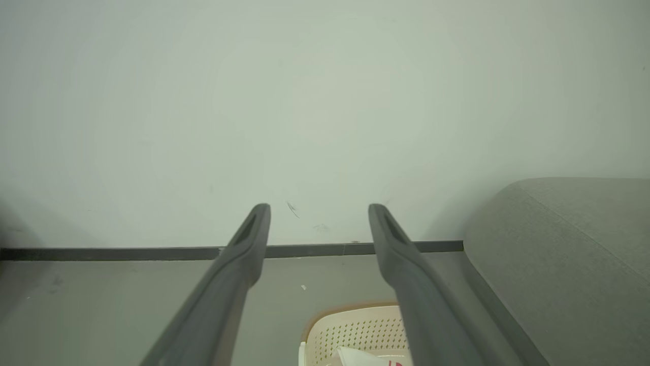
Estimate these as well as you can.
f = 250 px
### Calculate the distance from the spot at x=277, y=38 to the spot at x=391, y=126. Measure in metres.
0.302

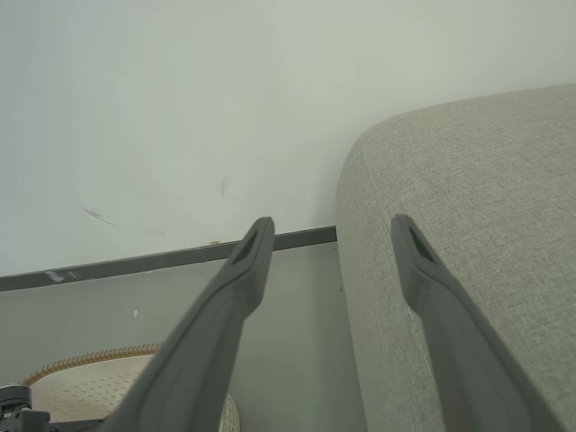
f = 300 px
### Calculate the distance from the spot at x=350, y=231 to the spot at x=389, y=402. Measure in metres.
0.149

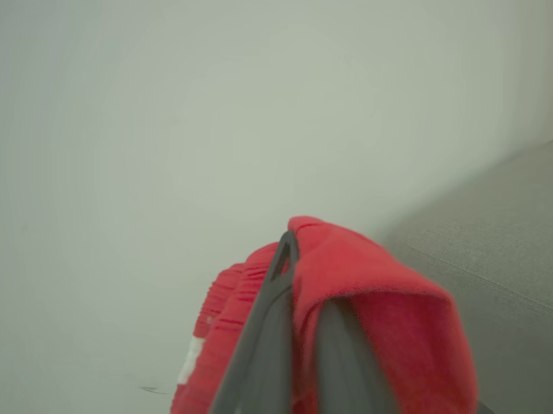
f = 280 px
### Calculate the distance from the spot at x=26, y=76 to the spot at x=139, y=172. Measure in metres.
0.153

